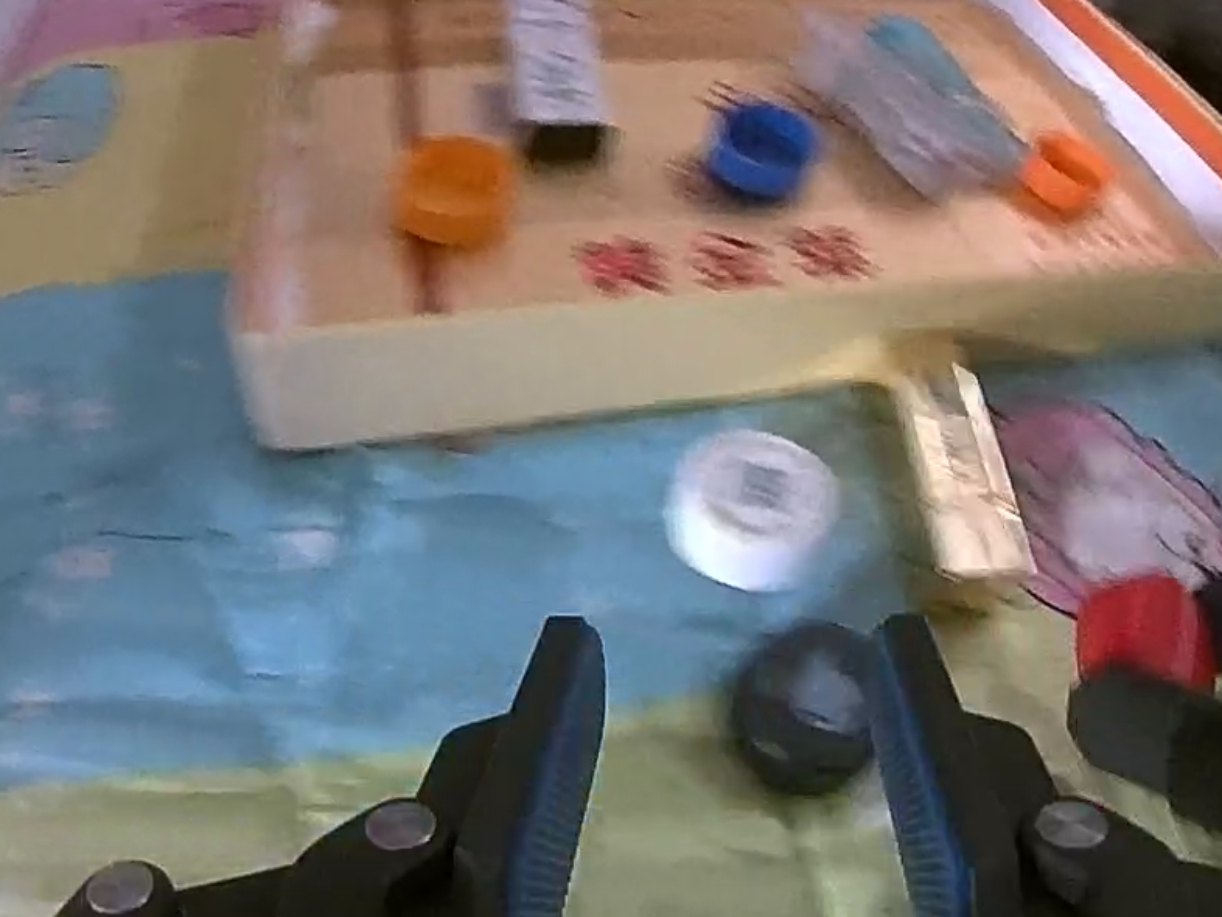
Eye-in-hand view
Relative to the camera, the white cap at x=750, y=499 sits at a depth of 17.6cm.
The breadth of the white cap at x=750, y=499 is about 3.0cm.
